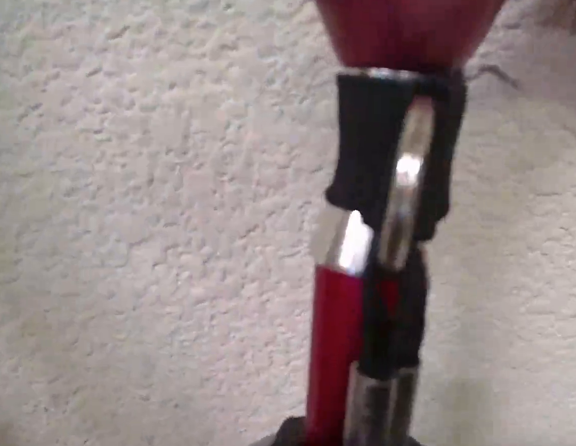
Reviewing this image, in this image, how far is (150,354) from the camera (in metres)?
0.155

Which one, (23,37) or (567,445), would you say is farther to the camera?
(567,445)

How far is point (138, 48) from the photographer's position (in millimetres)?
118

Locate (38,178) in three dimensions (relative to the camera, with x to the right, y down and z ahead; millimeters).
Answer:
(-65, -12, 132)

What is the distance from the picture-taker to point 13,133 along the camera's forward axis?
5.03 inches

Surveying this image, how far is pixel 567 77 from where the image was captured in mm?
113

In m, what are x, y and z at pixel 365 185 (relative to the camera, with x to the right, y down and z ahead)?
(0.011, -0.006, 0.070)

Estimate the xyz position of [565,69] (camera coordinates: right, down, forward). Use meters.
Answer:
(0.064, -0.038, 0.112)

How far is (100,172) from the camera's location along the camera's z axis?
0.430 feet

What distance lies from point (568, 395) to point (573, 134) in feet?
0.305

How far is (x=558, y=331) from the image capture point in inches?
5.58

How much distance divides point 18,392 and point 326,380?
0.428ft

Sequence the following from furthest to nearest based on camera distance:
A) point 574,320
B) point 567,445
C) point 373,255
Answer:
point 567,445 → point 574,320 → point 373,255

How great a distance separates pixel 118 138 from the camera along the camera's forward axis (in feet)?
0.417

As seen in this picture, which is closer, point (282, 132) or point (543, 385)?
point (282, 132)

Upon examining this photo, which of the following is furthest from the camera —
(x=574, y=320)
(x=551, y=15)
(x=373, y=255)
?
(x=574, y=320)

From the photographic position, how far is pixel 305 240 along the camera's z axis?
0.442ft

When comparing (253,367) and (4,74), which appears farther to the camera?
(253,367)

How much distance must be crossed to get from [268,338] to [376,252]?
86 millimetres

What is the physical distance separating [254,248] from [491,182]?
6.5 centimetres

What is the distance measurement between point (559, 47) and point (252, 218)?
3.36 inches

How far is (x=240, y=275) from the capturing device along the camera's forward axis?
0.463 feet

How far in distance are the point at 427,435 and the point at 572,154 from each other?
10.6 cm
